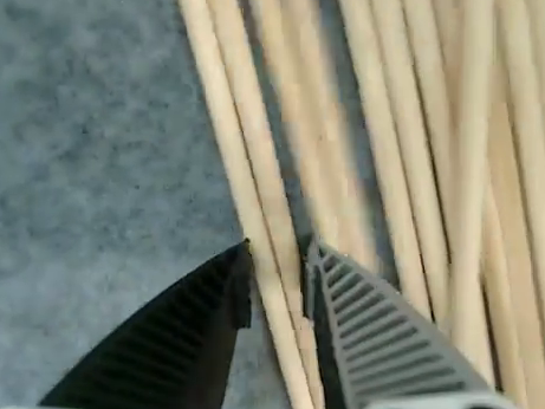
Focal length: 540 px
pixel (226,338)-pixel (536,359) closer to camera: pixel (226,338)
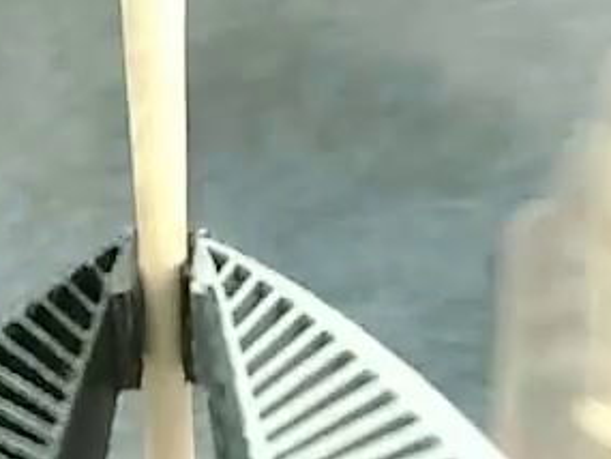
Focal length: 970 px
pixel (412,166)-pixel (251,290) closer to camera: pixel (251,290)
